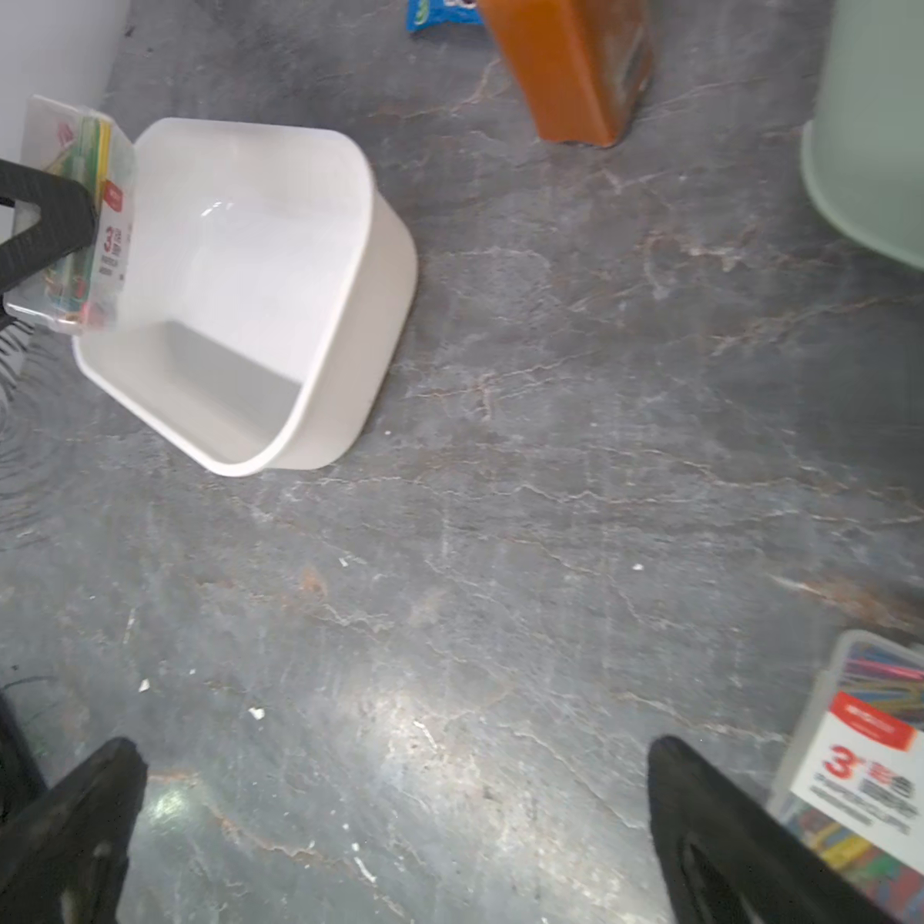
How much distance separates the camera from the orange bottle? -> About 187 millimeters from the camera.
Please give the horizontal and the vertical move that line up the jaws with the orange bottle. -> Approximately 64 millimeters right and 129 millimeters up.
